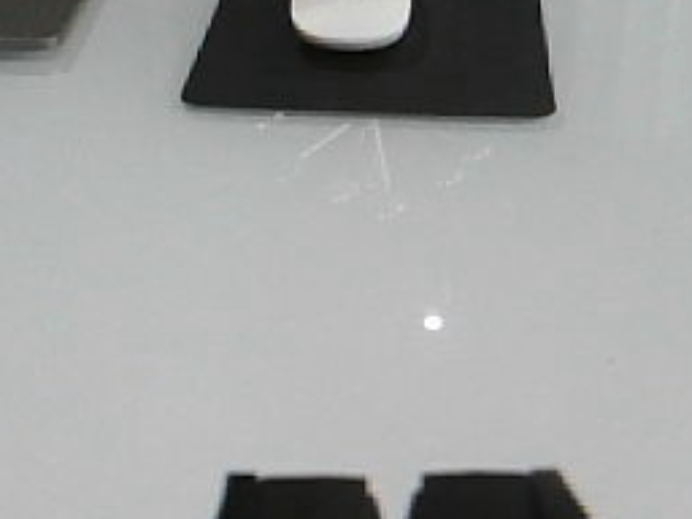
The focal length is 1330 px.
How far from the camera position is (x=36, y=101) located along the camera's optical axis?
1.896 ft

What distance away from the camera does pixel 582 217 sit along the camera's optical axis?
50.0 cm

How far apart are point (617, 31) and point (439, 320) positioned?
0.868 feet

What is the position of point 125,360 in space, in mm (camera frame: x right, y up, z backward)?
(-70, -32, -424)

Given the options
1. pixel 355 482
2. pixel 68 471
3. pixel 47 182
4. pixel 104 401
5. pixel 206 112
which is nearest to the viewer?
pixel 355 482

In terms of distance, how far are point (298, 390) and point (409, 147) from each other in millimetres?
165

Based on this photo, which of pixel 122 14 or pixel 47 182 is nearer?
pixel 47 182

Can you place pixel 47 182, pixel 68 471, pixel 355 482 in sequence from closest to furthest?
pixel 355 482, pixel 68 471, pixel 47 182

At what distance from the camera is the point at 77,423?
398mm

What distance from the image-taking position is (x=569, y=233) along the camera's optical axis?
49.1 cm

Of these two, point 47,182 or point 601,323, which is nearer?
point 601,323

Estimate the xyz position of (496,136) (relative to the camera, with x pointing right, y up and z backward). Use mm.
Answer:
(63, 52, -554)

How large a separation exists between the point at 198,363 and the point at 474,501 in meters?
0.32

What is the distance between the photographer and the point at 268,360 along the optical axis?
1.391ft

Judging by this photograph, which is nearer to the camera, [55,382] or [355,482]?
[355,482]

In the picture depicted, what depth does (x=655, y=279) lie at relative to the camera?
0.47m

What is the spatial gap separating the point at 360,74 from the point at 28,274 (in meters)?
0.20

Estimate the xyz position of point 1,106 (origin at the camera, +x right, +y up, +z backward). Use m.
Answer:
(-0.148, 0.066, -0.575)

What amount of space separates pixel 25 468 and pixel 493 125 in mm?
264

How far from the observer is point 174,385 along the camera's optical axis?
0.41 meters

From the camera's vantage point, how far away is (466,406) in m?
0.41

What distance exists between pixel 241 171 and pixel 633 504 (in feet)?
0.73

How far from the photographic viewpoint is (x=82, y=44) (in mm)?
631
